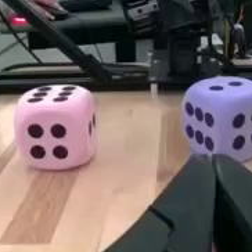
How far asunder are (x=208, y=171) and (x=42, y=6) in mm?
1118

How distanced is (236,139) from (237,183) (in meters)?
0.420

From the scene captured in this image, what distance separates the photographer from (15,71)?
0.850 meters

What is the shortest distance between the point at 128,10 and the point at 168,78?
0.207 meters

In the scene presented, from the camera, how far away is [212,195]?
0.081 m

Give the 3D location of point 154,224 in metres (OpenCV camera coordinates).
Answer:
(0.005, 0.015, 0.070)

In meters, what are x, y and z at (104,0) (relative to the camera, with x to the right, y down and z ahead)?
(-0.054, -0.328, 1.173)

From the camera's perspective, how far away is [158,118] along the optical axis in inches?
25.50

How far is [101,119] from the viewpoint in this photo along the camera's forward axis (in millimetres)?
657

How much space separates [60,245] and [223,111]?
0.700ft

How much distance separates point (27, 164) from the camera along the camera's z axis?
0.549 metres

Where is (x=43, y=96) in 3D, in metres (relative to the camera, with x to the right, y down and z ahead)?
(-0.094, -0.035, 0.535)

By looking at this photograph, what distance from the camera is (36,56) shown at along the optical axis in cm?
97.1

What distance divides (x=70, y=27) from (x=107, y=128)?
0.504 meters

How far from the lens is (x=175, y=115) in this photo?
0.655 m

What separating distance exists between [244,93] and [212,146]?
0.225 feet

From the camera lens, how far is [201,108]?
50.3 cm

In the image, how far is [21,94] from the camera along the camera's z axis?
790mm
